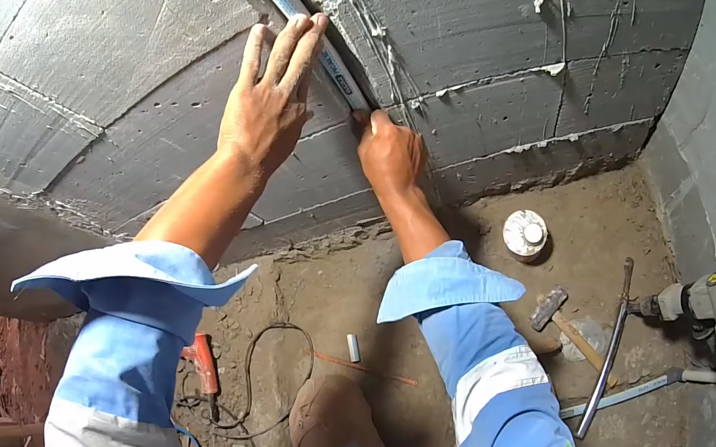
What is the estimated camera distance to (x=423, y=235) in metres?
0.408

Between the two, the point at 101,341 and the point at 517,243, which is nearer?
the point at 101,341

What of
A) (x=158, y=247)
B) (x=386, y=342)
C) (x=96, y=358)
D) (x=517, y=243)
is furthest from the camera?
(x=386, y=342)

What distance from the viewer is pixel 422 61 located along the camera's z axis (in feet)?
1.271

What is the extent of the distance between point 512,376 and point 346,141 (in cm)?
39.1

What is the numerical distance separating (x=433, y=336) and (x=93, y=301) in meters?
0.335

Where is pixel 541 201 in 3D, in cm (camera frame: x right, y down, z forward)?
(45.2, -6.4, 76.4)

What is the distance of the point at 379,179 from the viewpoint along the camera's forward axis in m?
0.441

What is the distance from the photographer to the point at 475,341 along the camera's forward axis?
12.83 inches

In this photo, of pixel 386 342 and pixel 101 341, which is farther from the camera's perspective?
pixel 386 342

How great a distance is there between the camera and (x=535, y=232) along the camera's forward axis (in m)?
0.656

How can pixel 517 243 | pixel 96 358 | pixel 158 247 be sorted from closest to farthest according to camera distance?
pixel 96 358 → pixel 158 247 → pixel 517 243

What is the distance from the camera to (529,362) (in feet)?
0.984

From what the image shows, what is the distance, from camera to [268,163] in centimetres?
34.0

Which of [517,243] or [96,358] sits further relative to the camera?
[517,243]

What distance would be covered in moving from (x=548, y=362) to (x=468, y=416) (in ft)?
1.685

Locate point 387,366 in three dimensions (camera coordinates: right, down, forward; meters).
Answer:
(0.078, 0.342, 0.789)

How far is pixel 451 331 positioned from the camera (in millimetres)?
347

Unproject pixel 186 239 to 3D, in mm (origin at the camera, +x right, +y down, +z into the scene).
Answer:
(-133, 10, 248)

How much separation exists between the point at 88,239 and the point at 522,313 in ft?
3.239

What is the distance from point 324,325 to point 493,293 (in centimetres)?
61.0

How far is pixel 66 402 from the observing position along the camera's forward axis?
0.135m

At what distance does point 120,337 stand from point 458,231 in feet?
2.585
